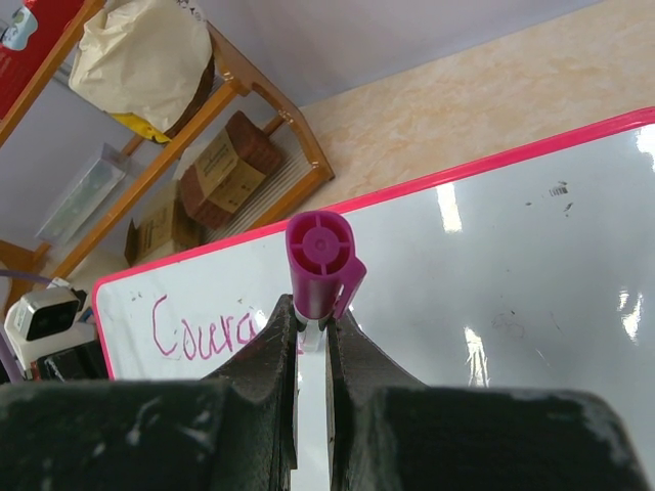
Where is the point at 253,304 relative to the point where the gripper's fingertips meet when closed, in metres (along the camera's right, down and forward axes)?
(-0.041, 0.013, 0.092)

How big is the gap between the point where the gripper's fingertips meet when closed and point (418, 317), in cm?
5.9

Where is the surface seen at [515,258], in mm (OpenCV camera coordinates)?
(75, 4, 159)

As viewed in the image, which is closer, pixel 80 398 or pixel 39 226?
pixel 80 398

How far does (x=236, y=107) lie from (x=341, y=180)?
25.0cm

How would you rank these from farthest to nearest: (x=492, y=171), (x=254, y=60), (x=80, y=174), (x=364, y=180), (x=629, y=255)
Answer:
(x=254, y=60), (x=80, y=174), (x=364, y=180), (x=492, y=171), (x=629, y=255)

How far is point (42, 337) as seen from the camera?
0.364 meters

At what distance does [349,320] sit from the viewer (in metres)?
0.119

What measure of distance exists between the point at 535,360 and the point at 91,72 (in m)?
0.445

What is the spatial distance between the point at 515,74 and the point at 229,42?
358 millimetres

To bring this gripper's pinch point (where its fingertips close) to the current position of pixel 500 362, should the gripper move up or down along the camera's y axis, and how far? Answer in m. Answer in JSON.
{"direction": "down", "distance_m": 0.028}

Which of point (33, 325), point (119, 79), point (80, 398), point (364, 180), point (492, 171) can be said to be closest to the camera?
point (80, 398)

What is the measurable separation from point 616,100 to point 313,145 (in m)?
0.323

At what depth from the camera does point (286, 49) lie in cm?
55.7

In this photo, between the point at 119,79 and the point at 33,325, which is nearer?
the point at 33,325

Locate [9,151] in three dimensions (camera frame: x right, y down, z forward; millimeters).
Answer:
(-541, -165, 674)

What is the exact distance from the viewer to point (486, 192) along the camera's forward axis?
0.530 ft

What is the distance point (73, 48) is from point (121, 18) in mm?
70

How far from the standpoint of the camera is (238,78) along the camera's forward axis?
429 millimetres

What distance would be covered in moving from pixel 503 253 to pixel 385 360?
9.5 cm

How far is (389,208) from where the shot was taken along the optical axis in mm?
185

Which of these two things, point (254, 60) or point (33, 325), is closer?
point (33, 325)

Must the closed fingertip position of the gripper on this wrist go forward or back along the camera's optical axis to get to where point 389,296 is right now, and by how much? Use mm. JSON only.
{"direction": "forward", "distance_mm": 42}

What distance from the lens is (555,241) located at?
5.94 inches

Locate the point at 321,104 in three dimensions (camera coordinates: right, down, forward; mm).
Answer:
(-8, -213, 591)

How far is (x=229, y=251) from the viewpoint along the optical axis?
0.245 m

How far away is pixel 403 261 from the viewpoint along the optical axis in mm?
185
